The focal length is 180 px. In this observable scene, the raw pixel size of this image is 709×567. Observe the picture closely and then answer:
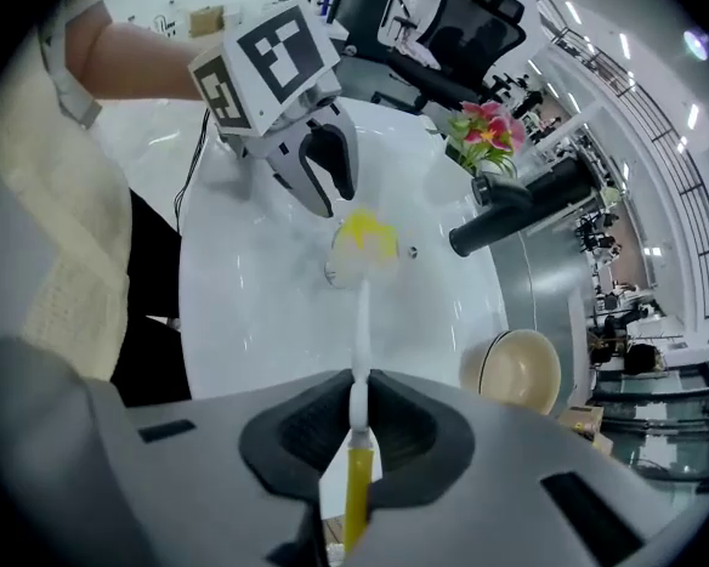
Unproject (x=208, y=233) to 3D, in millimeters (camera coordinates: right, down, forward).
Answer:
(-148, -50, 156)

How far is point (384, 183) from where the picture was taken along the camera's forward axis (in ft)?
0.807

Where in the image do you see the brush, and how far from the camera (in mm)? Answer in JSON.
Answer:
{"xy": [362, 344], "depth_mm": 106}

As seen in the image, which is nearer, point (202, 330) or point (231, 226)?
point (202, 330)

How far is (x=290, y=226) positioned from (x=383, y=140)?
0.218 m

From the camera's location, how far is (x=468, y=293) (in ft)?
0.753

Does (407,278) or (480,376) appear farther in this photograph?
(407,278)

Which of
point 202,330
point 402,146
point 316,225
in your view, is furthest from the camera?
point 402,146

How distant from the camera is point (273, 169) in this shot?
14.2cm

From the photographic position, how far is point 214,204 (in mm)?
162

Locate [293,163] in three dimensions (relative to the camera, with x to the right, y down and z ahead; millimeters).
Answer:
(-57, -110, 147)

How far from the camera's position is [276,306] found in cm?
17.6

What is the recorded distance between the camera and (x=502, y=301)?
0.235 metres

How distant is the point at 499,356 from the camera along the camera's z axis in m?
0.188

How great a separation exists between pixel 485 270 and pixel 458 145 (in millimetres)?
180

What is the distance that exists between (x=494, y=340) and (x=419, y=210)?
196mm

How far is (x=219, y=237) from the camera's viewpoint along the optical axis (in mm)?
160
